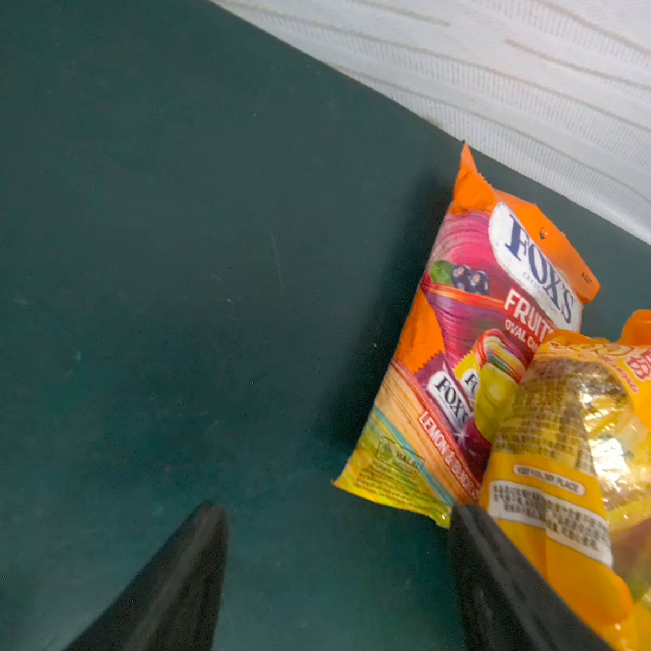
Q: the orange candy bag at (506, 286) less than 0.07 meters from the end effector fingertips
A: no
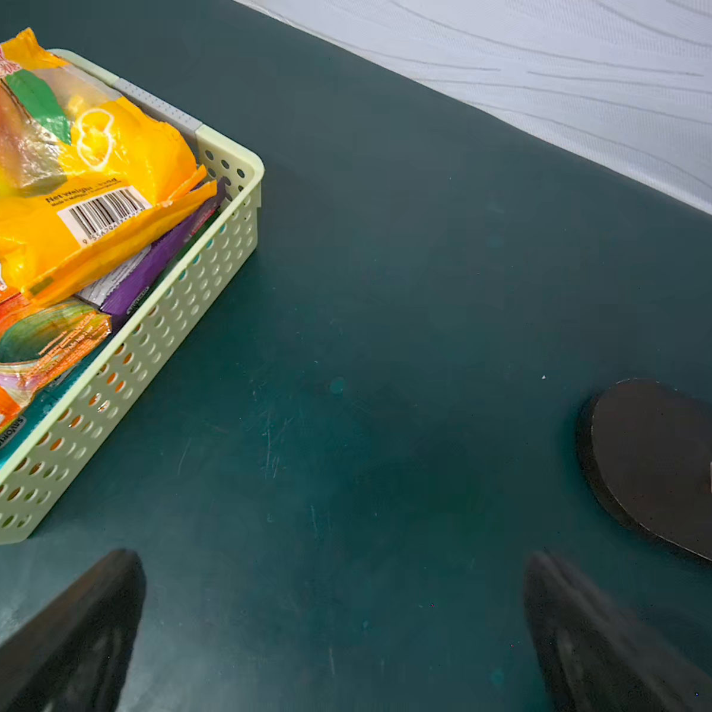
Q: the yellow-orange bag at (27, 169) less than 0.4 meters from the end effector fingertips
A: yes
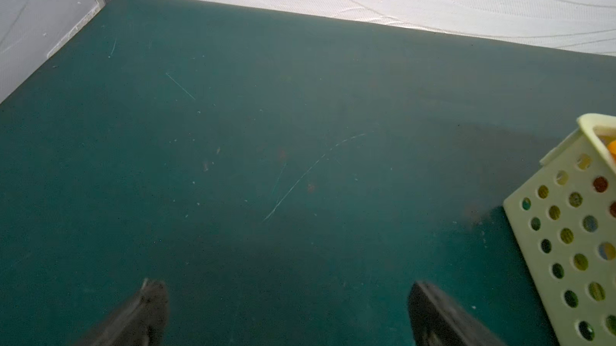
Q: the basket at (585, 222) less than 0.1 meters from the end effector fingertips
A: no
